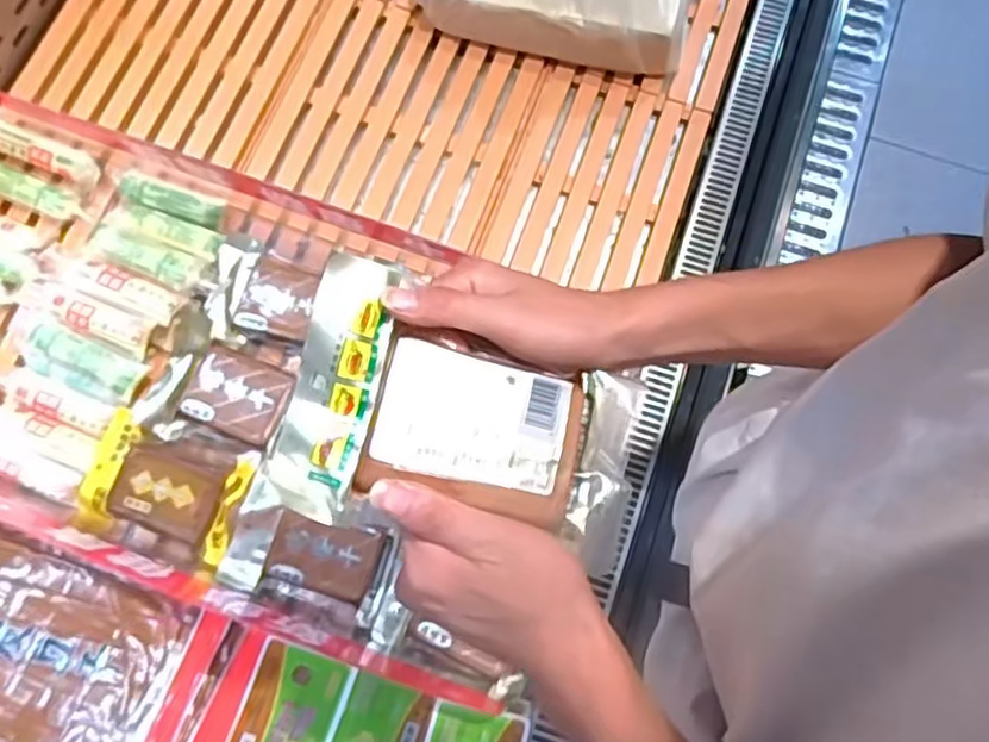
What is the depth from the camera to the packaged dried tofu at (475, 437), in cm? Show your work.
Edges: (288, 405), (627, 503)
Physical span parallel to the image plane ≈ 17.9 cm
Span in the image = √((627 − 288)² + (503 − 405)²) = 353 px
Focal length ≈ 780 px
Distance = focal length × physical span ÷ span in the image = 780 × 17.9 ÷ 353 = 39.6 cm
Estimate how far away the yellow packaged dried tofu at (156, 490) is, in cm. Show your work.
Edges: (93, 459), (236, 516)
Physical span parallel to the image plane ≈ 15.4 cm
Span in the image = √((236 − 93)² + (516 − 459)²) = 154 px
Distance = focal length × physical span ÷ span in the image = 780 × 15.4 ÷ 154 = 78.0 cm
